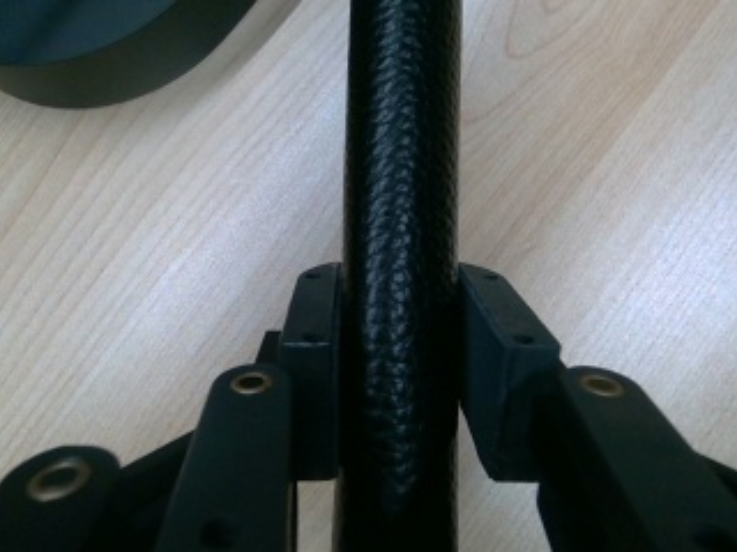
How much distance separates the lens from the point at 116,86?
181mm

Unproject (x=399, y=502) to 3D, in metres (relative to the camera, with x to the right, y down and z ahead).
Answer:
(0.005, 0.039, 0.085)

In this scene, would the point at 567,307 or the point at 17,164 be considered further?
the point at 17,164

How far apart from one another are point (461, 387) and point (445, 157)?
0.043 m

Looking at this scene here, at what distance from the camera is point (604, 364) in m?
0.164

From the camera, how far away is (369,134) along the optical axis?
94 mm

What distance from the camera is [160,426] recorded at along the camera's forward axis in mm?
173

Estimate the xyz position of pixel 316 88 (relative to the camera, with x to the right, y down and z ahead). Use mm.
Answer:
(-20, -70, 186)

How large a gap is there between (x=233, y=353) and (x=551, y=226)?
4.64 inches

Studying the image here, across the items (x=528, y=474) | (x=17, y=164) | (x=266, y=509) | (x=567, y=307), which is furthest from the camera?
(x=17, y=164)

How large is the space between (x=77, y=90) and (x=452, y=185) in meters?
0.157

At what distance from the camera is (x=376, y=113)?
3.69 inches

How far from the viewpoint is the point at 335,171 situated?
0.181 m

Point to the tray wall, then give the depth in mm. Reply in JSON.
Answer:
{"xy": [90, 70], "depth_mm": 169}

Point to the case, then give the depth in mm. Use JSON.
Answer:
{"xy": [401, 231], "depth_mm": 91}

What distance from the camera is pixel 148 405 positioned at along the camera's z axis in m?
0.174

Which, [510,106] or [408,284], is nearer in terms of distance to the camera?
[408,284]

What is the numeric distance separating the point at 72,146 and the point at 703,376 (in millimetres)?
239

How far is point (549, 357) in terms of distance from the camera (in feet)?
0.251
